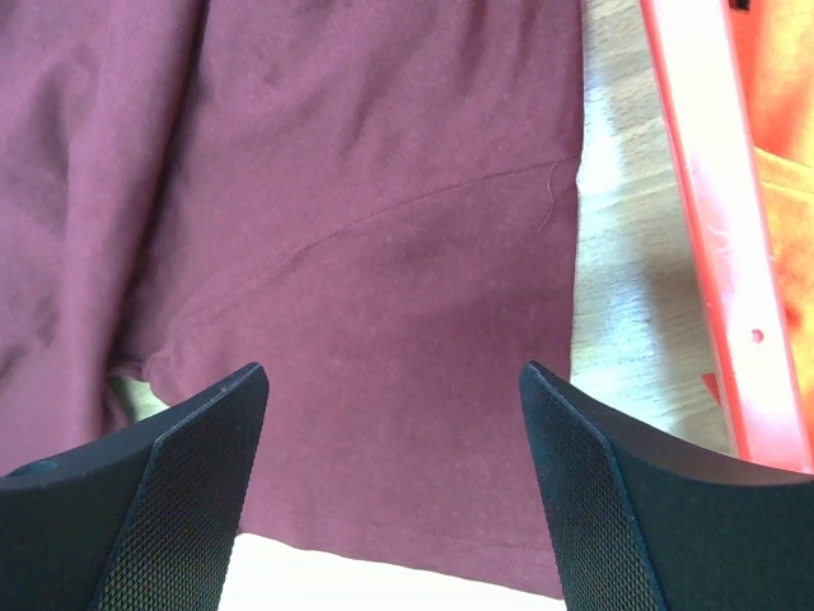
**the depth at the maroon t-shirt at (382, 255)?**
Somewhere near 21.1 cm.

**Gripper pointing at the maroon t-shirt at (382, 255) with under 1 cm of offset from its axis?**
No

